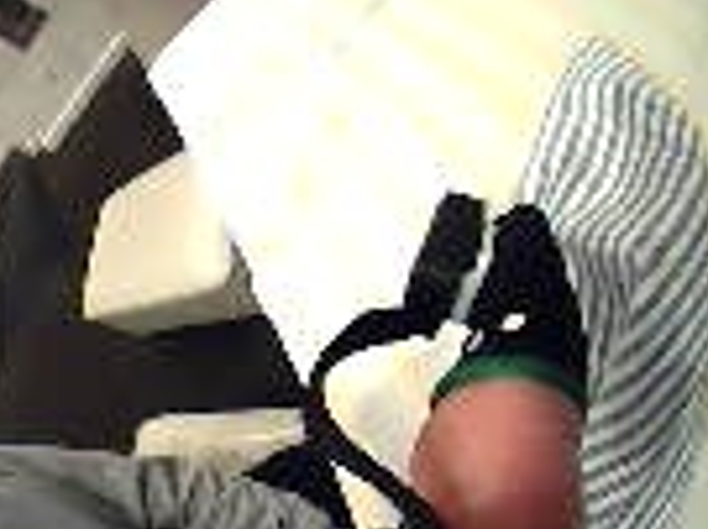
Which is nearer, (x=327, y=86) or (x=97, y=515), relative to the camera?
(x=97, y=515)

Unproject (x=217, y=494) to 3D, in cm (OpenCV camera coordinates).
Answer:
(-13.4, 27.7, 43.1)

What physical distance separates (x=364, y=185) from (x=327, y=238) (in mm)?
59

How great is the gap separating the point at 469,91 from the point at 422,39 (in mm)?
94

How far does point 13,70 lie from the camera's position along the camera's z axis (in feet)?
6.227

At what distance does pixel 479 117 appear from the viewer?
367mm

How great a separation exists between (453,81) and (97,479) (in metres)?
0.549

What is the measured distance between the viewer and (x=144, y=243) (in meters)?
1.026

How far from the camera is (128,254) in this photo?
103.9cm

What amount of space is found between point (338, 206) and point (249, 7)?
1.477 feet

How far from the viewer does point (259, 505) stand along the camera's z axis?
17.71 inches

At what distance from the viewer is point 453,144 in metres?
0.369

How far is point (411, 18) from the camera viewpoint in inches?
17.38

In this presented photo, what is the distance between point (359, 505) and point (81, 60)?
3102mm

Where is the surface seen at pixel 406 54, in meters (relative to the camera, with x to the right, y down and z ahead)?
(0.071, -0.214, 0.428)

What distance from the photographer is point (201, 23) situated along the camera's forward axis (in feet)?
2.210

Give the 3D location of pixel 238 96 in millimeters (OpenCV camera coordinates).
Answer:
(-142, -234, 530)

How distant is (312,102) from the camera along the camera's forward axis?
0.463 meters

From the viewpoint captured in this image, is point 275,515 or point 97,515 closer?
point 97,515

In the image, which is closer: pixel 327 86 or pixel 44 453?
pixel 44 453

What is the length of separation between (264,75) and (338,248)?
0.292 metres
